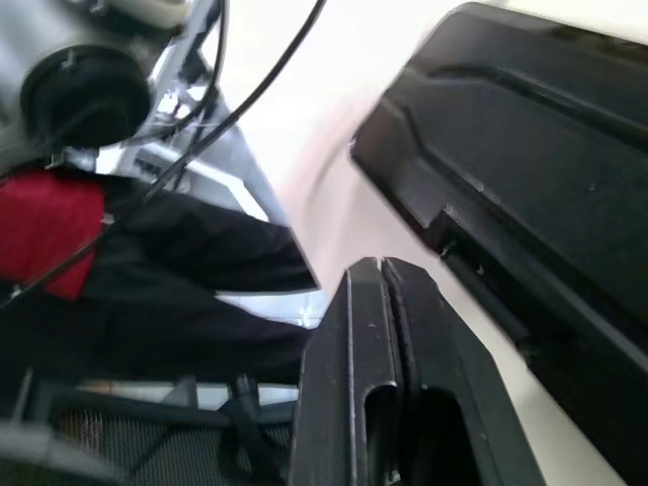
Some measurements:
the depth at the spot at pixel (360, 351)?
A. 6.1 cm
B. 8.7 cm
A.
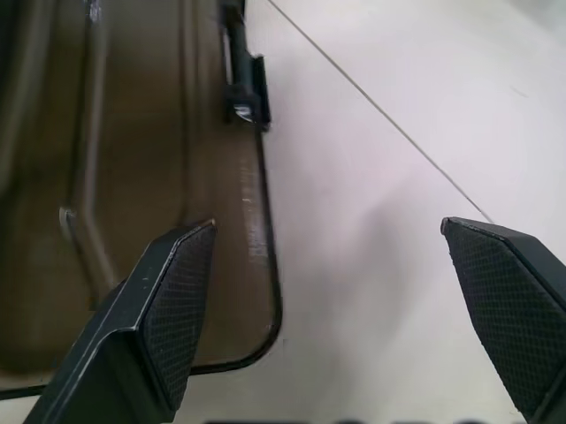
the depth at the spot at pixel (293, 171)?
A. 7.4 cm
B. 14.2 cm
B.
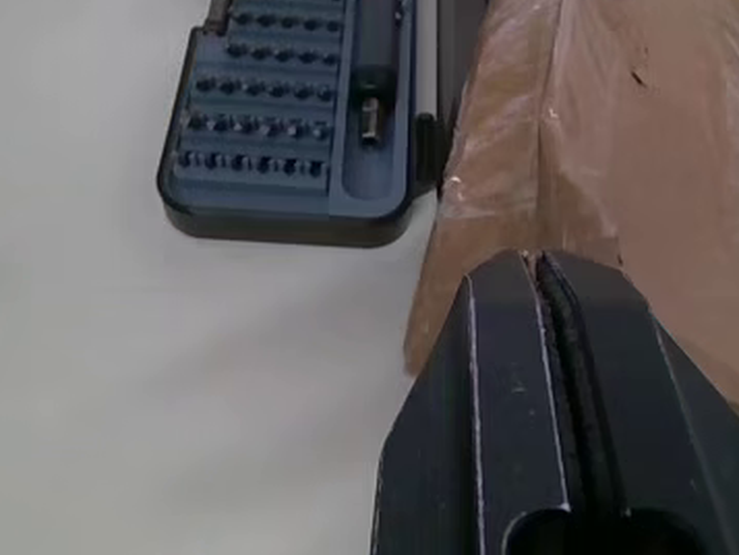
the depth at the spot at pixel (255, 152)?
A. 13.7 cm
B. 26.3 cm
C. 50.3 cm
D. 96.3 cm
B.
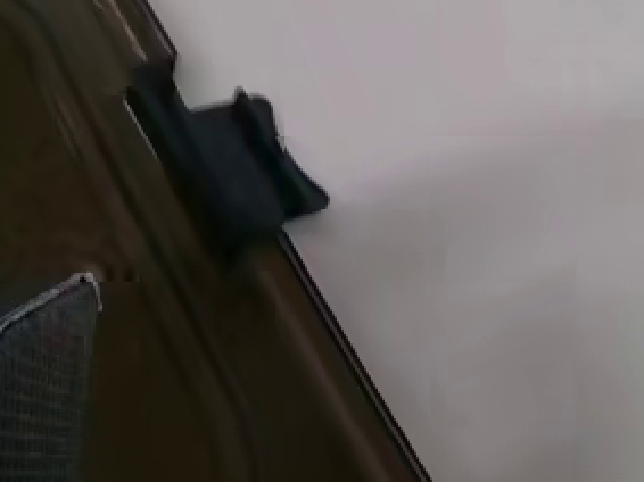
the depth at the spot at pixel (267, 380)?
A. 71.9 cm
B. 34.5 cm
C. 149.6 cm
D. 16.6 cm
D.
